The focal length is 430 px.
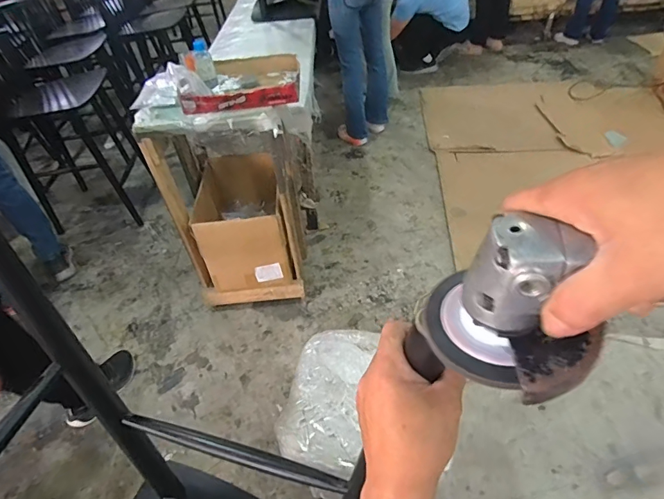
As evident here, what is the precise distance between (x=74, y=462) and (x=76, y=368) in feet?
3.682

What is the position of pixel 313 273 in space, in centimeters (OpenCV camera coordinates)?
(-8.3, 10.9, 191.9)

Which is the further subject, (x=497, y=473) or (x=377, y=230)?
(x=377, y=230)

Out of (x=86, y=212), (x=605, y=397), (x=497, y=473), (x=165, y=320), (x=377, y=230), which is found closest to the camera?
(x=497, y=473)

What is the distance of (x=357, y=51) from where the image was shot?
8.013 ft

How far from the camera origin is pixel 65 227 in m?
2.305

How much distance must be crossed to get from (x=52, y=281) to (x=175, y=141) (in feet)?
3.374

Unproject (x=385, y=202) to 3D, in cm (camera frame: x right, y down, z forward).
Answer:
(28.3, -24.9, 224.8)

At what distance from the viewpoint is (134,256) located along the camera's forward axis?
2.119 meters

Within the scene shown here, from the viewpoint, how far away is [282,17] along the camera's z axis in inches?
92.16

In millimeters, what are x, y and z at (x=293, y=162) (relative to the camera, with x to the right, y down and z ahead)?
(-162, -368, 1802)

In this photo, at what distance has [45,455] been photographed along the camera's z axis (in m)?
1.372

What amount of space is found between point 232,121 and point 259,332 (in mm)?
853

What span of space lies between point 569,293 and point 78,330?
2.025 metres

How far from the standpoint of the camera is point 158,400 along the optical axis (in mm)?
1545

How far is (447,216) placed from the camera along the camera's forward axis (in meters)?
2.104

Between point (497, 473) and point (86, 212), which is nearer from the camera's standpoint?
point (497, 473)

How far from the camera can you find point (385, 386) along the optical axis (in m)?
0.307

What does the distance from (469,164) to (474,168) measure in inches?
2.46

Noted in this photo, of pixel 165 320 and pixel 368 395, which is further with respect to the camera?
pixel 165 320

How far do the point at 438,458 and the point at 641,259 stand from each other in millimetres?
185

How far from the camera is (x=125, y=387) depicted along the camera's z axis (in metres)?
1.564

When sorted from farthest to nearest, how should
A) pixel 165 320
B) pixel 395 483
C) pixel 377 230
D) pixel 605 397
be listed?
pixel 377 230, pixel 165 320, pixel 605 397, pixel 395 483
